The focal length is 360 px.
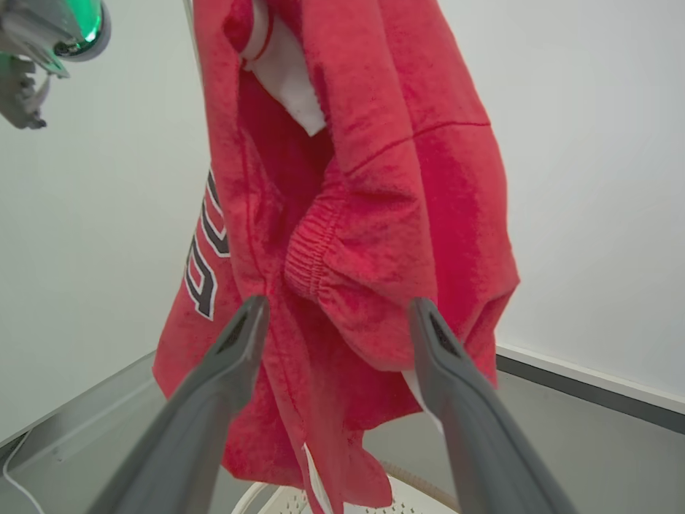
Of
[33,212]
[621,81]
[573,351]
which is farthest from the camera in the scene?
[573,351]

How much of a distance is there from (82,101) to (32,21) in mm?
618

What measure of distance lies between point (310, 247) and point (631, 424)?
0.736 metres

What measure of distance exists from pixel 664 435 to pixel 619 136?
19.19 inches

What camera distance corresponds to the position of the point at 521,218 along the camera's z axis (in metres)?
0.624

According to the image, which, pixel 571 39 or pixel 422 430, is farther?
pixel 422 430

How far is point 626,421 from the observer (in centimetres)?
58.3

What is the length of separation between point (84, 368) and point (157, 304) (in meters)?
0.180

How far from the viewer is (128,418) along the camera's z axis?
0.695m

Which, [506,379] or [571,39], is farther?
[506,379]

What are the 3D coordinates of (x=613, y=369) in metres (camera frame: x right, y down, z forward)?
(0.488, 0.201, 0.618)

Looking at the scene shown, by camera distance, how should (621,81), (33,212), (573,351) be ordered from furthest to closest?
1. (573,351)
2. (33,212)
3. (621,81)

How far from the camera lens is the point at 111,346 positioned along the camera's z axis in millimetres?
667

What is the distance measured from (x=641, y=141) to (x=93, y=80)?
2.780 ft

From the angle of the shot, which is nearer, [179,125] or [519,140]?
[519,140]

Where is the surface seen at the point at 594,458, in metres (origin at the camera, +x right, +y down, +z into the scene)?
(0.401, 0.321, 0.534)

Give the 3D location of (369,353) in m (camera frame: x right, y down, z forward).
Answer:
(0.010, 0.036, 0.131)

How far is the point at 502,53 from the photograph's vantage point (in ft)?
1.793

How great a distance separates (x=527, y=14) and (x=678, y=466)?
0.706 metres

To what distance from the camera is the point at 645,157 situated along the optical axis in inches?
19.14

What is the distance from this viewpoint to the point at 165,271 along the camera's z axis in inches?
30.01

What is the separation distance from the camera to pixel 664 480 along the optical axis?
483 mm

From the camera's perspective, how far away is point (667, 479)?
484 mm
